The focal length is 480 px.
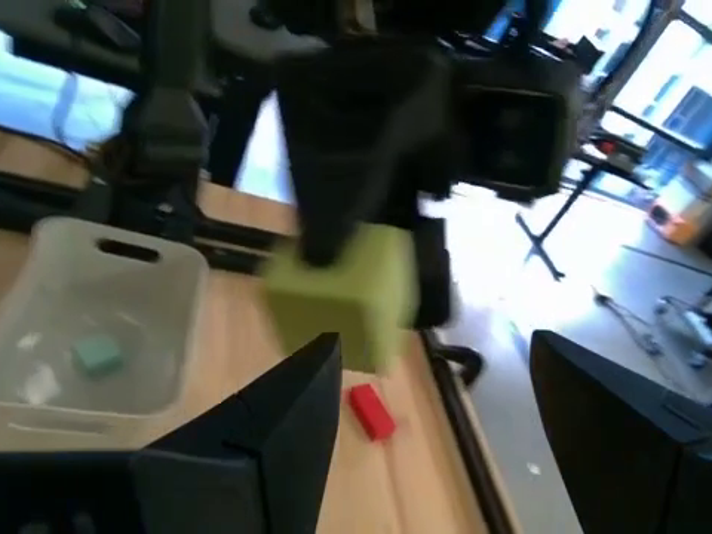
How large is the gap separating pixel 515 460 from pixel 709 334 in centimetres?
224.2

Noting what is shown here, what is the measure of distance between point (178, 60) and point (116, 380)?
11.80 inches

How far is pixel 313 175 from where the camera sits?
142 mm

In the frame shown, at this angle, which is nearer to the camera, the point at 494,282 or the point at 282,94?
the point at 282,94

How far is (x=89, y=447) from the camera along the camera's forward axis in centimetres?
37.5

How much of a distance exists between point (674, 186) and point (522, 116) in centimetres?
544.4

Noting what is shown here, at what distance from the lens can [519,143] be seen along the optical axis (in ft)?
0.632

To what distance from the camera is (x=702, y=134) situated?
14.042ft

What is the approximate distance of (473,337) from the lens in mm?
2302

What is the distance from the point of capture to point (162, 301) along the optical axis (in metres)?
0.520

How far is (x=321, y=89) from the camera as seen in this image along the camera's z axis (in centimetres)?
15.9

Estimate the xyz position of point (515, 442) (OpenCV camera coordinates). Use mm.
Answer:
(638, 701, 1866)

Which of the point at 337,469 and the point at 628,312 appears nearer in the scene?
the point at 337,469

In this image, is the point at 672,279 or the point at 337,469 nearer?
the point at 337,469

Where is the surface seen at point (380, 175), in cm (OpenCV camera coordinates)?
(0.8, -2.7, 14.5)

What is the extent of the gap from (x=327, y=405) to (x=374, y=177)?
7.5 centimetres

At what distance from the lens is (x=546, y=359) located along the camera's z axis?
92 millimetres

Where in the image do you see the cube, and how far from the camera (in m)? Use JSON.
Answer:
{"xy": [350, 297], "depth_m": 0.117}
